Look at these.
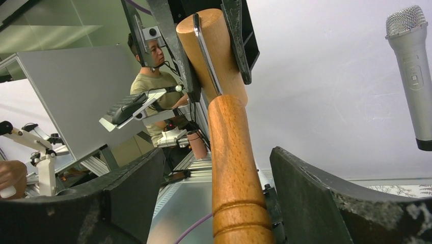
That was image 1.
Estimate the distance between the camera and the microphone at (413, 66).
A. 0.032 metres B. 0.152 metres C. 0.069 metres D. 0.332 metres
D
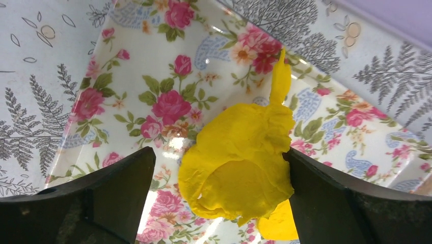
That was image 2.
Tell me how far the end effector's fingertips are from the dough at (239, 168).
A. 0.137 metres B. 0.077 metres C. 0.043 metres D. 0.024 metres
D
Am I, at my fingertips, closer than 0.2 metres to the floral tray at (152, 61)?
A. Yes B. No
A
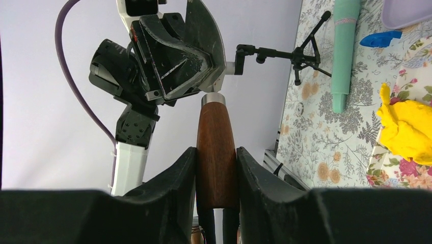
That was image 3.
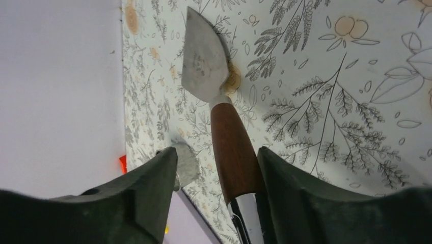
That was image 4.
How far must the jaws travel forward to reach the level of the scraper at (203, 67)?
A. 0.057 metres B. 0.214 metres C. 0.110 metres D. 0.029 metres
C
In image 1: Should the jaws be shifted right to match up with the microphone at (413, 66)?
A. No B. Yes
B
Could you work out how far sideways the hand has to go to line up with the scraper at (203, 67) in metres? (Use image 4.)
Left by 0.014 metres
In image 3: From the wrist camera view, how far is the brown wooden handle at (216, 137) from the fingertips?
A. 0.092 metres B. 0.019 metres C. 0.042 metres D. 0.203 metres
B
